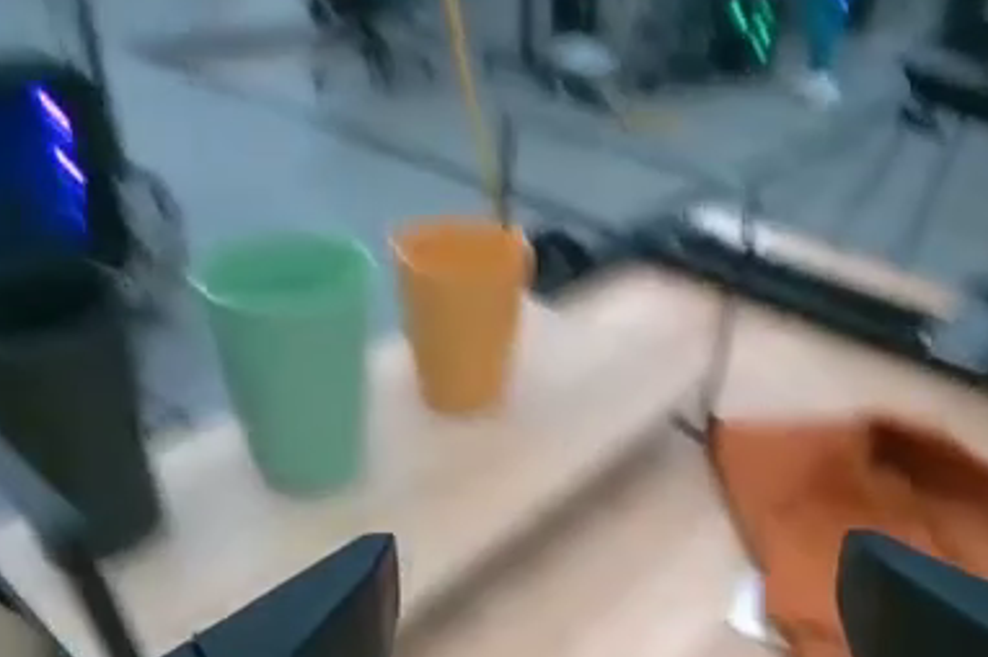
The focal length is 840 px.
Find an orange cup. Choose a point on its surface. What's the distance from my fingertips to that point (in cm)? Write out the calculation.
Where the fingertips would meet: pixel (621, 576), depth ~ 11.0 cm
Orange cup: pixel (461, 254), depth ~ 50.6 cm
Forward = object depth - fingertip depth = 50.6 - 11.0 = 39.6 cm
Right of the fingertips ~ -6.0 cm
Down from the fingertips ~ -12.4 cm
Total distance = sqrt(forward**2 + right**2 + down**2) = sqrt(39.6**2 + (-6.0)**2 + (-12.4)**2) = 41.9 cm
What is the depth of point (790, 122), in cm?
431.4
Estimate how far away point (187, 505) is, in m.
0.443
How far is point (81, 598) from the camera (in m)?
0.247
